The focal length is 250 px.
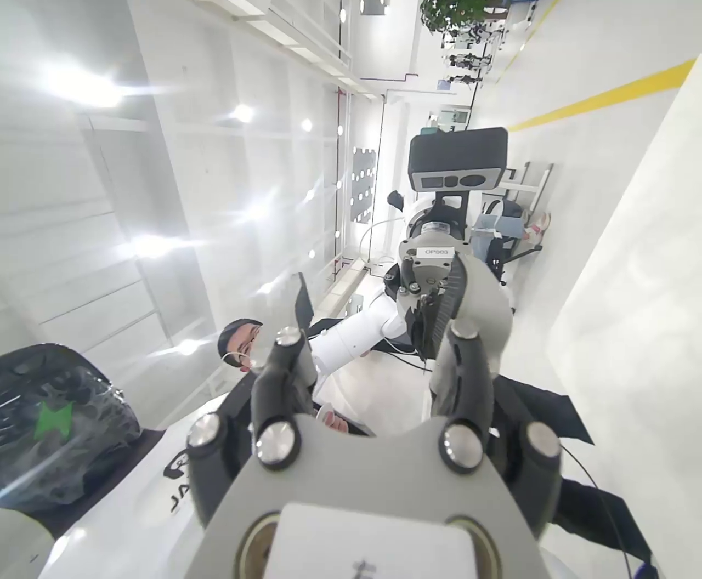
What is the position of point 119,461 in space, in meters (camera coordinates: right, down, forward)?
(-0.373, 0.281, 0.358)

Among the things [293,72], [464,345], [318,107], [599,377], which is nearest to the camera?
[464,345]

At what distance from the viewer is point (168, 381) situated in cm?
422.7

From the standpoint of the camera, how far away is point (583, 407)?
41.0 centimetres

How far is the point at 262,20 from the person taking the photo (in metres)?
4.237

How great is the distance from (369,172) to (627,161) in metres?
6.852

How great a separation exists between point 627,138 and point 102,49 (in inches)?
219.18

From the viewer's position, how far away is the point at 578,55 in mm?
2264

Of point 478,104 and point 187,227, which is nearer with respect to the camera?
point 187,227

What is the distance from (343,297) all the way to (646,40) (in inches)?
276.36

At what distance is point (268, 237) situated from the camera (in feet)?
18.233

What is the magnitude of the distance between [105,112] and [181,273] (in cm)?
238.7

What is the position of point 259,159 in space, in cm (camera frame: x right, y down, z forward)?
(-233.3, -230.6, 505.0)

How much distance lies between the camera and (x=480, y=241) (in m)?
2.330

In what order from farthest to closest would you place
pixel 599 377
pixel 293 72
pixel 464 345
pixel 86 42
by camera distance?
pixel 293 72 > pixel 86 42 > pixel 599 377 > pixel 464 345

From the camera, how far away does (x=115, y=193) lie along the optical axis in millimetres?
3364

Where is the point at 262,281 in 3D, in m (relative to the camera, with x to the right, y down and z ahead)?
(-2.498, 0.232, 5.577)

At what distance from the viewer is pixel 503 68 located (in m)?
5.330

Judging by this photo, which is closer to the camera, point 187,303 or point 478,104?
point 187,303

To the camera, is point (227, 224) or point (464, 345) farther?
point (227, 224)

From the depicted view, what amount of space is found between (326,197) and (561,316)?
723.8 centimetres

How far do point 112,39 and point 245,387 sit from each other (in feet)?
17.811

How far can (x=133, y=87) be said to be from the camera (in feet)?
11.024
